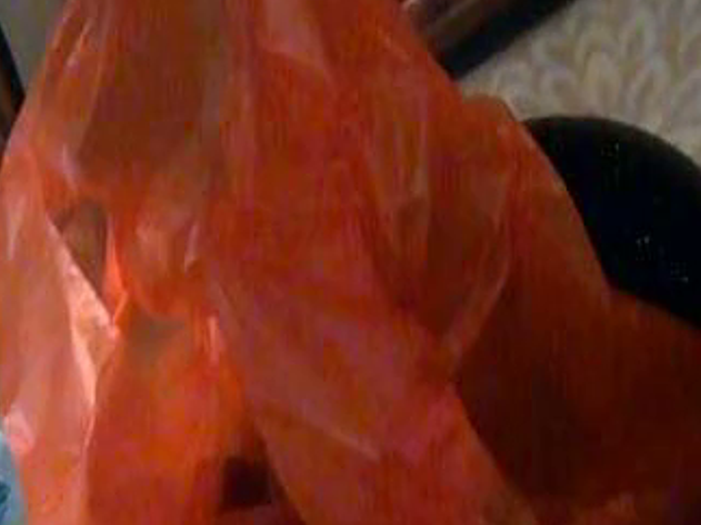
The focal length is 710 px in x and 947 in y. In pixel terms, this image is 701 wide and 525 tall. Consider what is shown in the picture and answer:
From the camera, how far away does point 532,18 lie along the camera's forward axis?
2.628ft

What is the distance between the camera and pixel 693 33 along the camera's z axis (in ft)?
2.105

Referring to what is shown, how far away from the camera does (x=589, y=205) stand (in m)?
0.299

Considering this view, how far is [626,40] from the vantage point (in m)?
0.692
